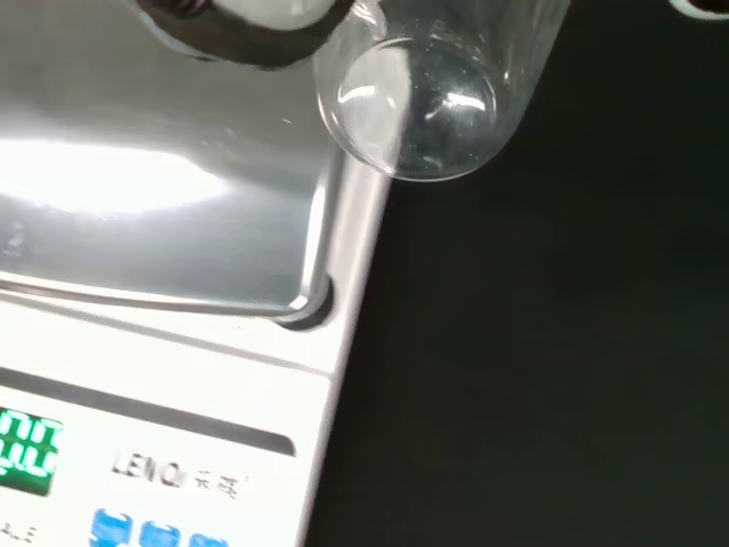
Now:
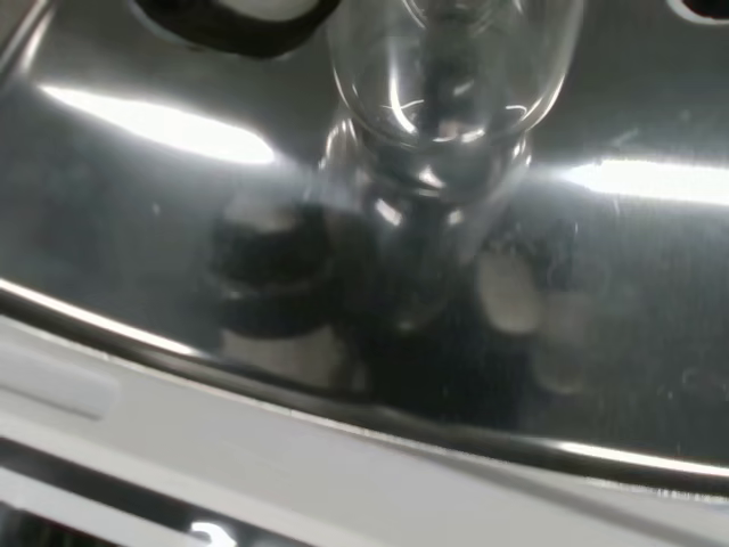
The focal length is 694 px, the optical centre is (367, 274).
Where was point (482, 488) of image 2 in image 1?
[157, 341]
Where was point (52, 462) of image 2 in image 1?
out of view
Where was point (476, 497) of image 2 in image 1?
[153, 346]
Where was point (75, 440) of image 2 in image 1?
out of view
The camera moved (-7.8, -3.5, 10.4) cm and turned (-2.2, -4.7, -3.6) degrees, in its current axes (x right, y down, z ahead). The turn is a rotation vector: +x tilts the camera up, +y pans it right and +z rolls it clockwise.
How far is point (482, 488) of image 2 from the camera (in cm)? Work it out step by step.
Match in image 1: (157, 341)
Lens distortion: small
Without the rotation = (157, 341) rotated by (2.2, 4.7, 3.6) degrees = (215, 302)
Parallax in x = 215 - 482 = -267 px
Pixels from centre = 215 - 367 = -152 px
Depth = (focal length · move right - pixels from centre · move ahead) / parallax = (694 · (-7.8) - (-152) · 10.4) / (-267) = (-5413.2 - (-1580.8)) / (-267) = -3832.4 / (-267) = 14.4 cm
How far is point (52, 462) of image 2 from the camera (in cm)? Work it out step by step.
Match in image 1: out of view, so can't triangulate
Depth ≈ 14.7 cm
